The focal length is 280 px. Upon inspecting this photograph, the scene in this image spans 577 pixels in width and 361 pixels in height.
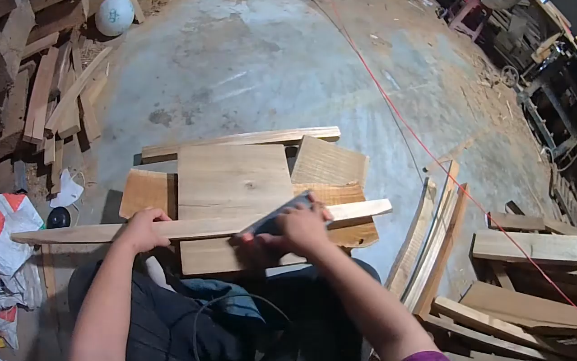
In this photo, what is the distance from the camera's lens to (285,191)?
2.329ft

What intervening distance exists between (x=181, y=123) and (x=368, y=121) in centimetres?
71.8

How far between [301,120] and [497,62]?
270.4 centimetres

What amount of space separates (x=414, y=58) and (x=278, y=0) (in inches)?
34.15

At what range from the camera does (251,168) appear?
70.7 centimetres

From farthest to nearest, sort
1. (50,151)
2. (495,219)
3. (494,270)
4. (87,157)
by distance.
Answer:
1. (495,219)
2. (494,270)
3. (87,157)
4. (50,151)

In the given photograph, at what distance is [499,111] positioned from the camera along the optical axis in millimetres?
1537

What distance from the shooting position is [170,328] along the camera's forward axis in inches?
17.23

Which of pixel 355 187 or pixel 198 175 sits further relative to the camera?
pixel 355 187

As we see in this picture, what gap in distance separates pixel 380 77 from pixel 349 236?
2.808 feet

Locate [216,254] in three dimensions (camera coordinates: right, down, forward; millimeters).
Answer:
(-156, 161, 579)

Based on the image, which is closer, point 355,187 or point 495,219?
point 355,187

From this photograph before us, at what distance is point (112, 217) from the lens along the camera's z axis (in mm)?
687

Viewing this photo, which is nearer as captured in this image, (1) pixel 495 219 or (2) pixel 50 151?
(2) pixel 50 151

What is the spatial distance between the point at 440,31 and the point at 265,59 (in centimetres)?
169.4

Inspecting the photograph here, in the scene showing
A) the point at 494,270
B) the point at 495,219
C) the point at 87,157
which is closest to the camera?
the point at 87,157

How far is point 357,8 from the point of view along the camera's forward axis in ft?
5.057

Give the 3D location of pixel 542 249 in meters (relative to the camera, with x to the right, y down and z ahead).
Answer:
(1.003, 0.284, 0.733)

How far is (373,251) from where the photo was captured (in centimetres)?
85.8

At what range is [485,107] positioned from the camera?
4.934ft

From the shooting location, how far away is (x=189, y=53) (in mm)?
1011

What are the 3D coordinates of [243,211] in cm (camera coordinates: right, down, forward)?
(-10.7, 7.5, 65.8)

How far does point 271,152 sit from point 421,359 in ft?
1.943
